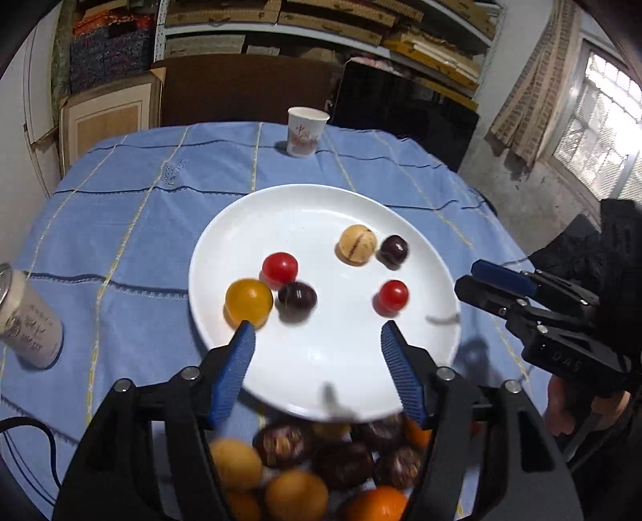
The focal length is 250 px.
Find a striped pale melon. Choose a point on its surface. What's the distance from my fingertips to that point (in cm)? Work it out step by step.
Where the fingertips would meet: at (316, 328), depth ≈ 13.1 cm
Striped pale melon: at (356, 244), depth ≈ 24.6 cm
Forward = object depth - fingertip depth = 24.6 - 13.1 = 11.5 cm
Right of the fingertips ≈ 4.0 cm
Down from the fingertips ≈ -5.5 cm
Straight-line distance = √(forward² + right² + down²) = √(11.5² + 4.0² + (-5.5)²) = 13.4 cm
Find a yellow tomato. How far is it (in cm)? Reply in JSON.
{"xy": [248, 301], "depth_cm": 17.2}
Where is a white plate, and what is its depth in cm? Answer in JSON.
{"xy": [321, 216], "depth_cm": 29.3}
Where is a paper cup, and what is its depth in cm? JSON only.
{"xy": [306, 132], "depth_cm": 37.5}
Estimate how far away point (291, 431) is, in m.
0.137
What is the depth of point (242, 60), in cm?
82.0
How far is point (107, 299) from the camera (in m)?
0.168
